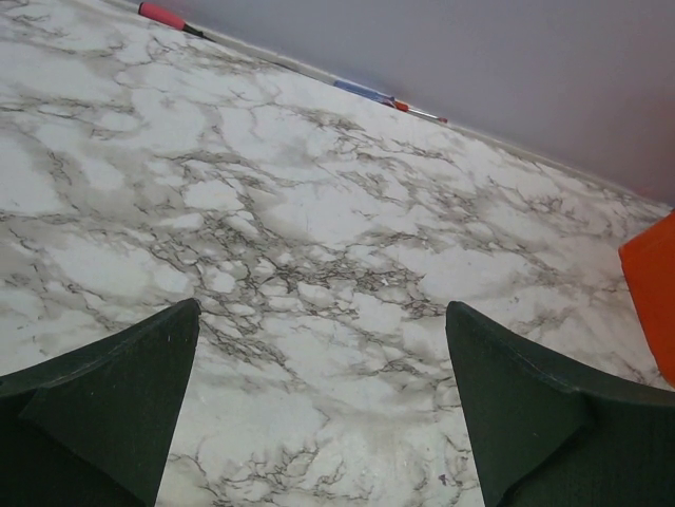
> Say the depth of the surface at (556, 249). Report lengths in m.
approx. 0.598 m
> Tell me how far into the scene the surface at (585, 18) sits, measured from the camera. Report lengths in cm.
approx. 53.5 cm
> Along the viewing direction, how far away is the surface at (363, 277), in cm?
approx. 44.4 cm
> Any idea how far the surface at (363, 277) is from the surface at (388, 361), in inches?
approx. 3.6 in
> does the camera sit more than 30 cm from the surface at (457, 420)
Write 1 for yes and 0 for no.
1
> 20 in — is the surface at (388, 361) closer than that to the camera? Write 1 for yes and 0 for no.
1
